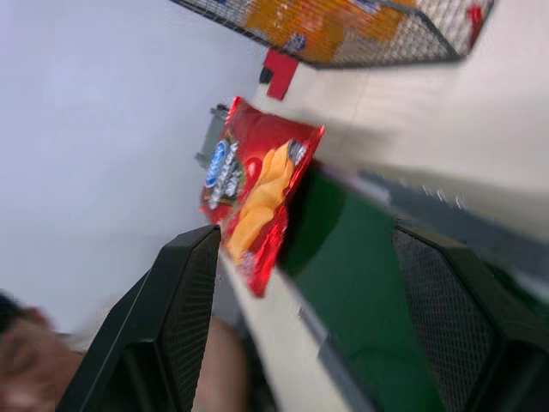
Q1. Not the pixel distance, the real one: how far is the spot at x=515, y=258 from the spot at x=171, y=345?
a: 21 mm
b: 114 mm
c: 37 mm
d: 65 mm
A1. b: 114 mm

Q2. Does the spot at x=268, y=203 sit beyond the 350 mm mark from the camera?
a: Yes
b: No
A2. b: No

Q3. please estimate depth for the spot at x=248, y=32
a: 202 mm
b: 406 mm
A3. b: 406 mm

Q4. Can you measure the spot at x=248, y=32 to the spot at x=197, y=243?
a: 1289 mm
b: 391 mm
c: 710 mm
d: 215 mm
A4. b: 391 mm

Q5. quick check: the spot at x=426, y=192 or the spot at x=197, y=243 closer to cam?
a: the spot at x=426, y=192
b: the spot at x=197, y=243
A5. b: the spot at x=197, y=243

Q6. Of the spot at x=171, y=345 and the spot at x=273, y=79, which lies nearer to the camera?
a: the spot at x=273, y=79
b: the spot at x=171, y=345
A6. b: the spot at x=171, y=345

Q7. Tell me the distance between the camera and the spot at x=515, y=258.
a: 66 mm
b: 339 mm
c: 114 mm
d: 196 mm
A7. c: 114 mm

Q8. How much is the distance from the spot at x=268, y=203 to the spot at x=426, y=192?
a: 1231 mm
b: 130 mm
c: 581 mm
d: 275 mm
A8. b: 130 mm

